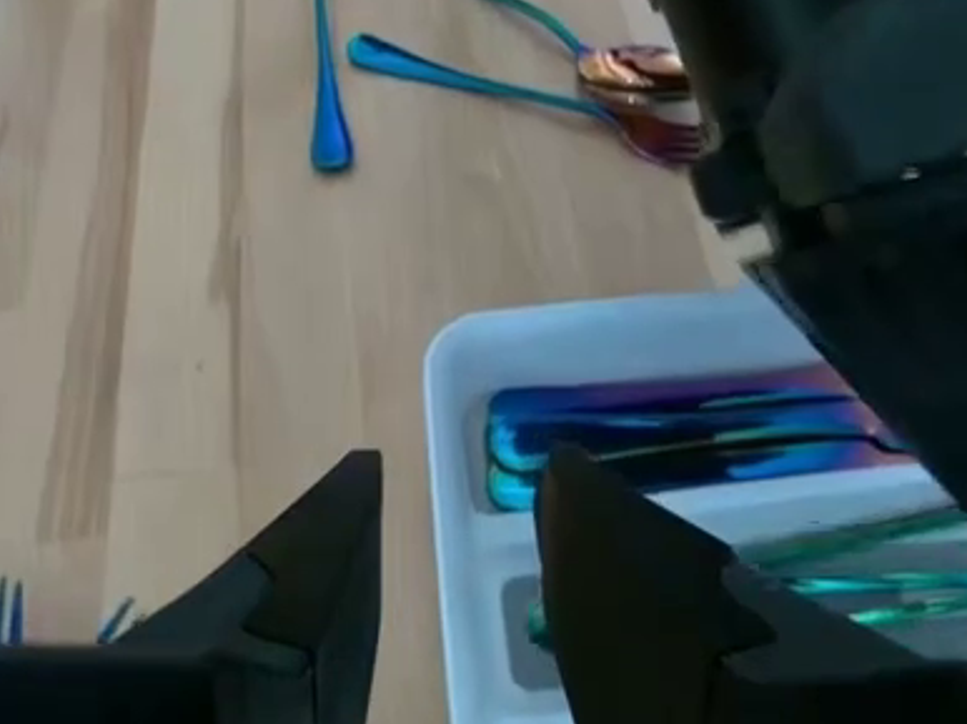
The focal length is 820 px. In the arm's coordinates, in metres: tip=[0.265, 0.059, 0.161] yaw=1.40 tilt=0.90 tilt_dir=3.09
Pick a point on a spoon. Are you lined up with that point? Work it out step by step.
Spoon: at (665, 141)
Spot straight below the gripper: (501, 665)
Offset right in the image ~ 0.085 m
Offset up in the image ~ 0.209 m
Image right, in the arm's axes = (cos(yaw), sin(yaw)) = (cos(1.40), sin(1.40)) = (0.170, 0.985)
Image up, in the arm's axes = (-sin(yaw), cos(yaw)) = (-0.985, 0.170)
Move = offset right * image right + offset up * image up = 0.085 * (0.170, 0.985) + 0.209 * (-0.985, 0.170) = (-0.191, 0.119) m
New position = tip + move = (0.265, 0.059) + (-0.191, 0.119) = (0.074, 0.178) m
Length of the move = sqrt((-0.191)**2 + 0.119**2) = 0.225 m
Lined up (within 0.02 m)? 0.225 >= 0.02, so no
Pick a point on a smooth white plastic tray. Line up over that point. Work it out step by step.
Smooth white plastic tray: at (647, 336)
Spot straight below the gripper: (501, 665)
Offset right in the image ~ 0.056 m
Offset up in the image ~ 0.095 m
Image right, in the arm's axes = (cos(yaw), sin(yaw)) = (cos(1.40), sin(1.40)) = (0.170, 0.985)
Image up, in the arm's axes = (-sin(yaw), cos(yaw)) = (-0.985, 0.170)
Move = offset right * image right + offset up * image up = 0.056 * (0.170, 0.985) + 0.095 * (-0.985, 0.170) = (-0.084, 0.071) m
New position = tip + move = (0.265, 0.059) + (-0.084, 0.071) = (0.181, 0.130) m
Length of the move = sqrt((-0.084)**2 + 0.071**2) = 0.110 m
Lined up before the move (within 0.02 m)? 0.110 >= 0.02, so no
